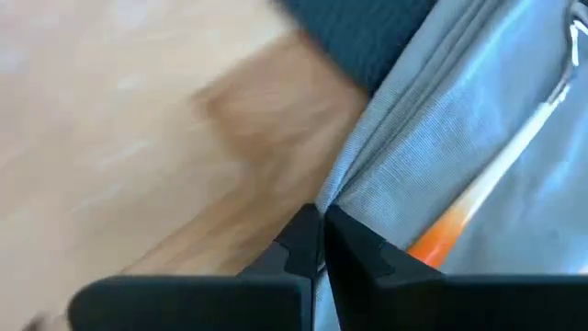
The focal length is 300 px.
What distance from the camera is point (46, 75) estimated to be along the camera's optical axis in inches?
3.44

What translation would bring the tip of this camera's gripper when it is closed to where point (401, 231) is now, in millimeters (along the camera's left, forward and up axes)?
(-30, 4, -5)

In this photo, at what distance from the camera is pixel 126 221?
9.7 cm

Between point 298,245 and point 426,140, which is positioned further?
point 426,140

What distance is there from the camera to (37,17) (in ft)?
0.280

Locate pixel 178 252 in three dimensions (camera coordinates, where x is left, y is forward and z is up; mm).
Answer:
(40, 101, -29)

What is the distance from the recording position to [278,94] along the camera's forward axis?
10.2 cm

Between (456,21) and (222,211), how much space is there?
11.3 cm

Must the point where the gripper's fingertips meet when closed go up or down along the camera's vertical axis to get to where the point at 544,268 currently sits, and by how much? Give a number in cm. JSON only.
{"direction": "down", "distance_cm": 2.4}

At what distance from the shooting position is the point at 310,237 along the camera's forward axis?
0.077 metres

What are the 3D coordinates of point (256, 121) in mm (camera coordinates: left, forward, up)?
(13, 101, 16)

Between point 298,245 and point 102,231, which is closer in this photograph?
point 298,245

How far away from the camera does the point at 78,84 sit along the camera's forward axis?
0.089 meters

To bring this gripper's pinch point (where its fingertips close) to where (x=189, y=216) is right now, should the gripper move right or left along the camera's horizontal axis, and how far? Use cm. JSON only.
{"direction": "left", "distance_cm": 4.6}

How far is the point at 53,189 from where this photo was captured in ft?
0.300

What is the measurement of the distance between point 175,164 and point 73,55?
0.142 ft

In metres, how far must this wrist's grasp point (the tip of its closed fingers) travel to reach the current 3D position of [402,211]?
0.031

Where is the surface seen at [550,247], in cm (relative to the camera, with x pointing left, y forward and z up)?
(-11.0, 12.7, -3.4)

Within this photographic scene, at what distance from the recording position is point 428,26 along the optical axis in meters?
0.111

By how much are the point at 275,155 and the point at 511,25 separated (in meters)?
0.106

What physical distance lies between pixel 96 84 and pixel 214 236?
61 mm

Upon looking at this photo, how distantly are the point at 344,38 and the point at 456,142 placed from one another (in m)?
0.059

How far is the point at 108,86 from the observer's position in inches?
3.59

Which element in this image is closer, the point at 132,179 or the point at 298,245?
the point at 298,245

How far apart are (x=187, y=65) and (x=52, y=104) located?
0.136 ft
